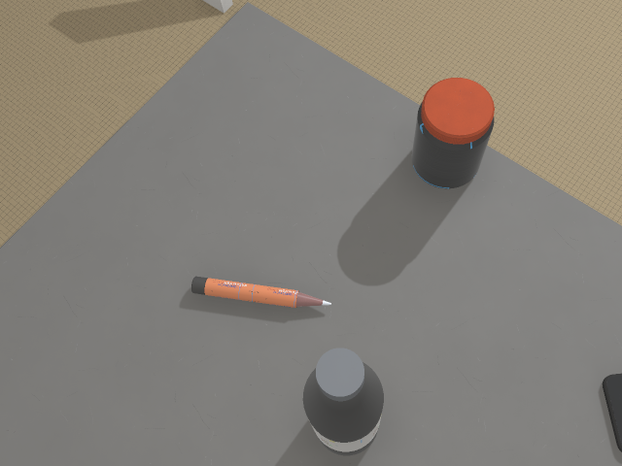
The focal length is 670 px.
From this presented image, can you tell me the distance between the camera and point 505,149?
5.851ft

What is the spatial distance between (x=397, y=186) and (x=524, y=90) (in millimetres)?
1288

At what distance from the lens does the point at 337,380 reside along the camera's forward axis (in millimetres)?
409

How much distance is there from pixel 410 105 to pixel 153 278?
33.9 centimetres

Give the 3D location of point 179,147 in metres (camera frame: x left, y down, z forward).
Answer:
(0.147, -0.096, 0.752)

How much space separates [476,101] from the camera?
627 mm

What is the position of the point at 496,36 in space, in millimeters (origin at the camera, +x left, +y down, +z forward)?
(-535, -568, 1929)

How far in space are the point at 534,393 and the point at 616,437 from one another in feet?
0.257

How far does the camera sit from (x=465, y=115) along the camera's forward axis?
0.622 metres

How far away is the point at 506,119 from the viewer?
1.818 m

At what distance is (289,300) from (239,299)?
51 mm

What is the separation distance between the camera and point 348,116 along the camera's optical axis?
29.64 inches

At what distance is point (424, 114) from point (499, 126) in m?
1.264

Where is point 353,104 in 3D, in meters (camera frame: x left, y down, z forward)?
(-0.048, -0.146, 0.759)

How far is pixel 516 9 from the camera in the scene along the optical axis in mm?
1962

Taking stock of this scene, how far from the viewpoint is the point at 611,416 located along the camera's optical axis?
603 millimetres

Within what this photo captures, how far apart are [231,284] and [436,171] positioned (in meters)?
0.235

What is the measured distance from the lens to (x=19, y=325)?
2.236ft
